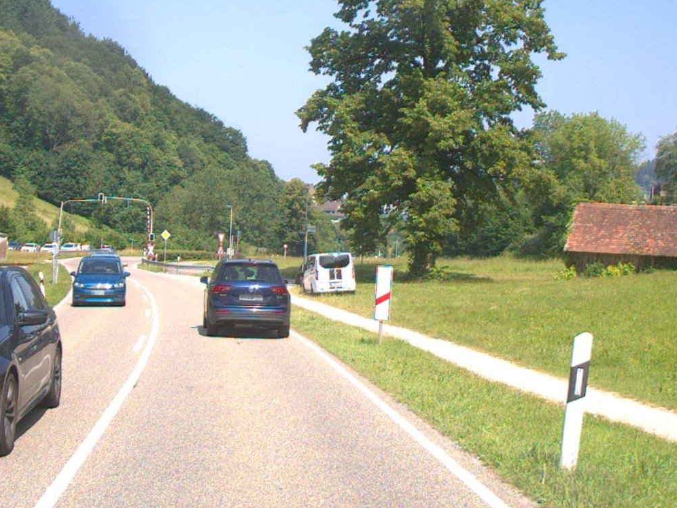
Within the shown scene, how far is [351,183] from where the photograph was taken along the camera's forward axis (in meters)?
63.1

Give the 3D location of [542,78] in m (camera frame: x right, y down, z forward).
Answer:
(11.68, -9.62, 64.20)

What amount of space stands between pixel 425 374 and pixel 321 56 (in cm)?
5075

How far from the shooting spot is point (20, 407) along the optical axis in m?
9.06

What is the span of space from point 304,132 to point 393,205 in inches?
271

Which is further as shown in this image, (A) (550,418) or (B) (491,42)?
(B) (491,42)

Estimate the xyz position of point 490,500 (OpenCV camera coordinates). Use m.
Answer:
(1.02, 1.58, 7.46)

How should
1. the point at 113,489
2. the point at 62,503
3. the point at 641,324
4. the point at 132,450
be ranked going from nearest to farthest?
the point at 62,503, the point at 113,489, the point at 132,450, the point at 641,324

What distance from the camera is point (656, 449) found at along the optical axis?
28.6ft

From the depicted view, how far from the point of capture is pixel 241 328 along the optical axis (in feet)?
74.4

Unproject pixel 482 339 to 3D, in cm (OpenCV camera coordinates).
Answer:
(314, 178, 2429)

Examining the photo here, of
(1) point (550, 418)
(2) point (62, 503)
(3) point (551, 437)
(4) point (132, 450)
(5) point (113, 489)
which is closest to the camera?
(2) point (62, 503)

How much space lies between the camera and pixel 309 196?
2524 inches

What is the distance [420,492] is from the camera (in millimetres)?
7692

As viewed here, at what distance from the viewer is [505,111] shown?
203 feet

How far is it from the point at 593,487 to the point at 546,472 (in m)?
0.81

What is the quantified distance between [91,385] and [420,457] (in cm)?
611

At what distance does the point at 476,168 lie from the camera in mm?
66239

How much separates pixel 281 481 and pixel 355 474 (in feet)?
2.39

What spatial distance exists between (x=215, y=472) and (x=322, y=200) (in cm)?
5617

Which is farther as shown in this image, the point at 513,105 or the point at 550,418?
the point at 513,105

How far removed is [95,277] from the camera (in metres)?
37.0
